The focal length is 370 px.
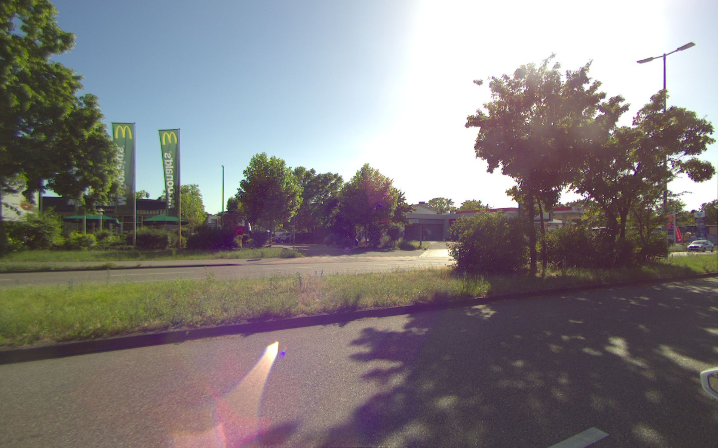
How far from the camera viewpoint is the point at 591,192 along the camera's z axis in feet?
45.7

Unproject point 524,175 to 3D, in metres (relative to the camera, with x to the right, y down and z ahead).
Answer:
(6.06, -1.84, 13.69)

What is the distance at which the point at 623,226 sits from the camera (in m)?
16.8

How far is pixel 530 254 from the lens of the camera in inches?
480

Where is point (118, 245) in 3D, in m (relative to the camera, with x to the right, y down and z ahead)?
(-17.48, 1.32, 26.47)

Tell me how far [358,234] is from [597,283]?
4004 cm

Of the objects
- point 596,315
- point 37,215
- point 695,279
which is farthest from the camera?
point 37,215

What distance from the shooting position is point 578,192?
14.0 meters

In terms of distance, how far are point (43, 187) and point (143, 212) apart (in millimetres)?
22887

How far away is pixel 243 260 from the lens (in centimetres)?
2175

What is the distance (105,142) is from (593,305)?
24.1 meters

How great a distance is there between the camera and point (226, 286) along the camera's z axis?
7.92 m

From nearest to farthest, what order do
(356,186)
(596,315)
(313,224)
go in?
(596,315) < (356,186) < (313,224)

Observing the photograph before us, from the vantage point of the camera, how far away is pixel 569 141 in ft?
45.3

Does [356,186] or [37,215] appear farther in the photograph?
[356,186]

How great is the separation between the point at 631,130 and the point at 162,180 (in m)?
29.6

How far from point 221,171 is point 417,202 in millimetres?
50990

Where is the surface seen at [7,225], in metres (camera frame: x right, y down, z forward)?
(-23.36, -0.07, 24.30)

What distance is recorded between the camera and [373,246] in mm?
37031

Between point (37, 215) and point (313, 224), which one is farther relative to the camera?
point (313, 224)

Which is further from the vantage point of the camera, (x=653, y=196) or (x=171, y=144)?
(x=171, y=144)

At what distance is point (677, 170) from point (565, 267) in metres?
6.81

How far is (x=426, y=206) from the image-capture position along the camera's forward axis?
79.0m
